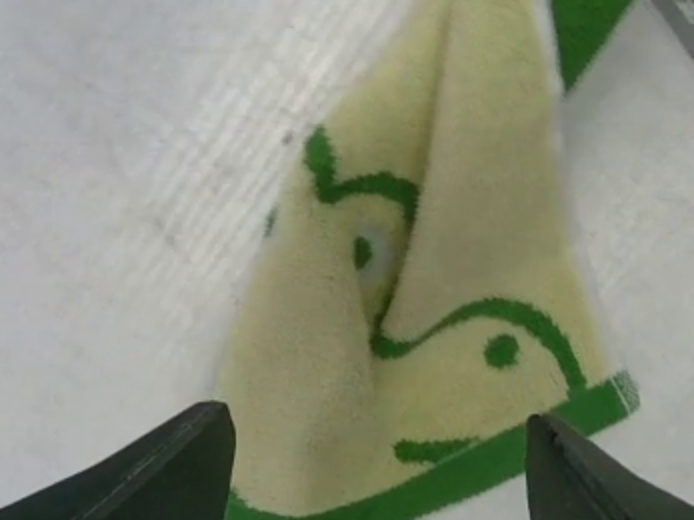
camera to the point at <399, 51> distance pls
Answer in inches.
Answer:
8.8 in from the camera.
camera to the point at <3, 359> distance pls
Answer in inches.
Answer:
10.1 in from the camera.
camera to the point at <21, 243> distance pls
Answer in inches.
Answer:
9.8 in from the camera.
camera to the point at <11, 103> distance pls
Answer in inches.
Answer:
9.6 in from the camera.
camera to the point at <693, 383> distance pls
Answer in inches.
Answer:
9.7 in from the camera.
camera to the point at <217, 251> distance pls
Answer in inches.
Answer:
9.7 in from the camera.
